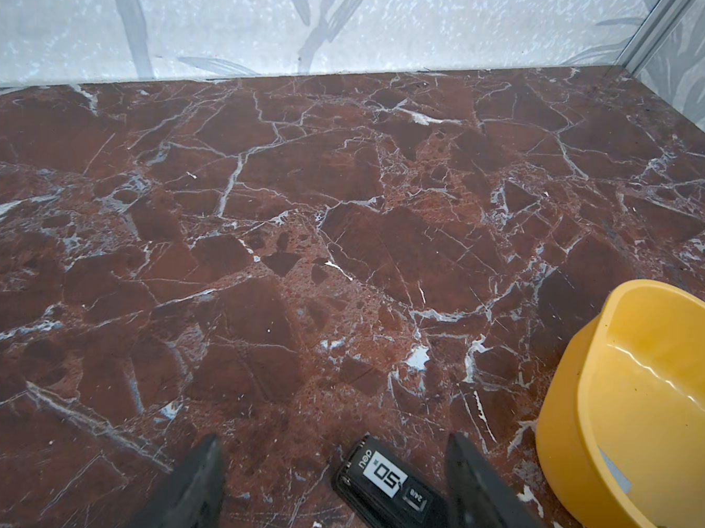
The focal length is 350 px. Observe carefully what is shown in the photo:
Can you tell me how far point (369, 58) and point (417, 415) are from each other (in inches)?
17.98

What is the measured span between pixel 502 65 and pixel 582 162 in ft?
0.81

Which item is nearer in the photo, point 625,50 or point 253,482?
point 253,482

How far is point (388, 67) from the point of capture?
0.52m

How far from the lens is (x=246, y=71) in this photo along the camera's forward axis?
46.0cm

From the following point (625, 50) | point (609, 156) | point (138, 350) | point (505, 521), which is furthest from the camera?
point (625, 50)

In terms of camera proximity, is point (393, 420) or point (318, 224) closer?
point (393, 420)

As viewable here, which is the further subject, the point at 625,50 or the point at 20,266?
the point at 625,50

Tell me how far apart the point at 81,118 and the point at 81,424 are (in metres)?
0.29

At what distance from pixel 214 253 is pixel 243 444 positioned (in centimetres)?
14.0

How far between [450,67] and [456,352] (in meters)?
0.46

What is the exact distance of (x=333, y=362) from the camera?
0.836 ft

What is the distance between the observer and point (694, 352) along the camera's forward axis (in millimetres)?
268

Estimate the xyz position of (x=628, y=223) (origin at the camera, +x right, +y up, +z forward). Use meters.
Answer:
(0.296, 0.041, 0.396)

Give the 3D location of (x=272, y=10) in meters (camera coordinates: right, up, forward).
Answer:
(-0.100, 0.292, 0.419)

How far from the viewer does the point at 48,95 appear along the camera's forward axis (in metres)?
0.35

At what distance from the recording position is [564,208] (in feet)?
1.28

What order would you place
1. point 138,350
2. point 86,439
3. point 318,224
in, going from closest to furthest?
point 86,439
point 138,350
point 318,224

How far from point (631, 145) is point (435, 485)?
1.626ft

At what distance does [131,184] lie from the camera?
1.018 ft

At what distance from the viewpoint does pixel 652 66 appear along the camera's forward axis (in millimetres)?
646

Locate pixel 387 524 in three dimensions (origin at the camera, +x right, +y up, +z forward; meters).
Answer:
(0.018, -0.134, 0.199)

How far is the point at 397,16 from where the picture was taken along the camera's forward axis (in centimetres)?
47.6
